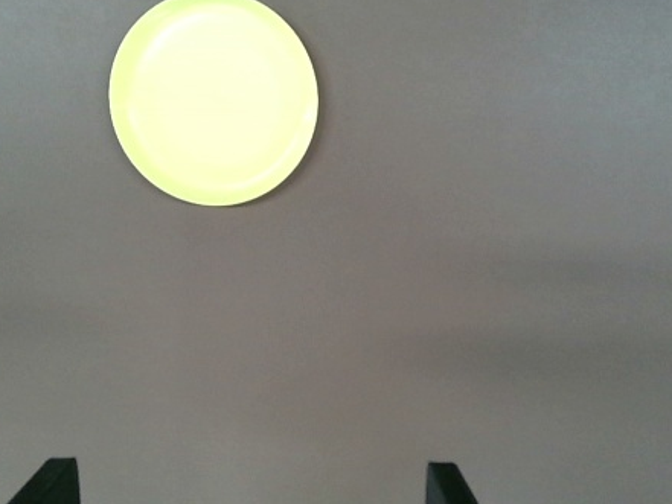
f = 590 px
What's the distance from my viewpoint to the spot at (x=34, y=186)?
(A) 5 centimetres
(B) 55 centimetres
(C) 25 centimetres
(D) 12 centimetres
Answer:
B
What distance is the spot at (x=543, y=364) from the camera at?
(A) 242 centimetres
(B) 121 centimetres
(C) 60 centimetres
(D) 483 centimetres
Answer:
C
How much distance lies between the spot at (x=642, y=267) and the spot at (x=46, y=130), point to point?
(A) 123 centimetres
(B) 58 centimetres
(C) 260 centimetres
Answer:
B
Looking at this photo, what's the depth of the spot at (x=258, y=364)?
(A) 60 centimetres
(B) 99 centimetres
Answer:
A
